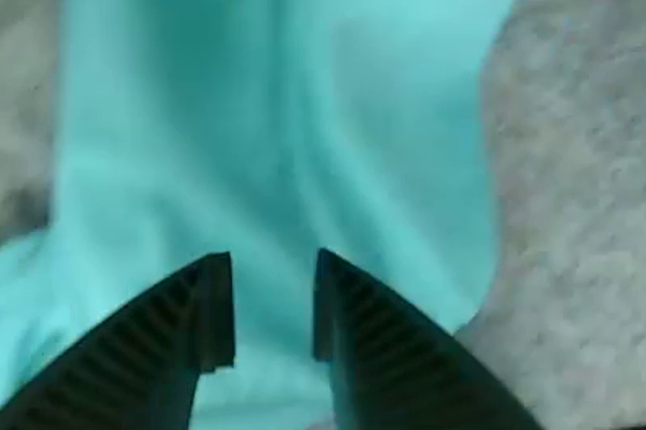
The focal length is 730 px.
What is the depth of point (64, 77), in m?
0.207
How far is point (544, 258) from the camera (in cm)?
21.0
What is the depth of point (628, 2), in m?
0.191
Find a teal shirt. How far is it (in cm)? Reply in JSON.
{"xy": [247, 2], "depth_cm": 19.8}
